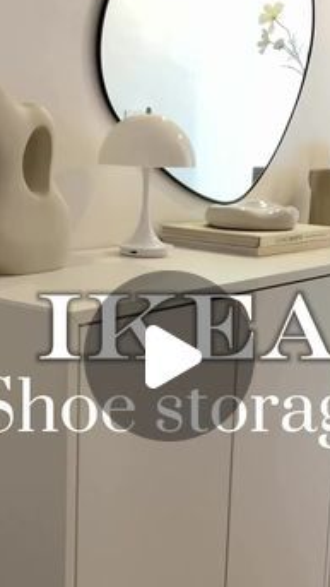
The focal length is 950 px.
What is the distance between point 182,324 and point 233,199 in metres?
0.79

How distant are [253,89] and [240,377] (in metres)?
0.86

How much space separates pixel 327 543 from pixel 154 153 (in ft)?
2.77

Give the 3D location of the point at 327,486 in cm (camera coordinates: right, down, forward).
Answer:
(32, 38, 183)

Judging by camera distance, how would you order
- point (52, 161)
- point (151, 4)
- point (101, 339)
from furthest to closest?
point (151, 4), point (52, 161), point (101, 339)

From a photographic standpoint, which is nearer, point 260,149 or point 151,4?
point 151,4

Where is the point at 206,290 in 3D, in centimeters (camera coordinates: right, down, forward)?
(6, 0, 143)

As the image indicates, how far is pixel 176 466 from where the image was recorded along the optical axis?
142 cm

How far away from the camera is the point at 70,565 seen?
1.24 meters

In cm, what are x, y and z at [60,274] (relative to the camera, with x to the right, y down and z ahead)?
(-16, -3, 146)

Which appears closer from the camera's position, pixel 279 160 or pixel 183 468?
pixel 183 468

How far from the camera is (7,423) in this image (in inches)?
50.6

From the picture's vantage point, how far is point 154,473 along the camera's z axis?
4.52 ft

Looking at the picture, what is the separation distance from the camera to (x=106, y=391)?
1.28m

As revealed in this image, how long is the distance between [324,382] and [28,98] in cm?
74

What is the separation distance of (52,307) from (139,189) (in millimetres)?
698

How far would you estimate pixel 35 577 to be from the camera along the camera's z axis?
1267 mm

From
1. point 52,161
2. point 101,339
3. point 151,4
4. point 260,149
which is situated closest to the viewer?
point 101,339

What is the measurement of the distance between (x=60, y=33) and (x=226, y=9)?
0.52 m

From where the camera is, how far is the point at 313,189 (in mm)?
2285

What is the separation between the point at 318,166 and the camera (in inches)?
97.2

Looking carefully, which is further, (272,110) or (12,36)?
(272,110)

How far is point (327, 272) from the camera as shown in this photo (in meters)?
1.72
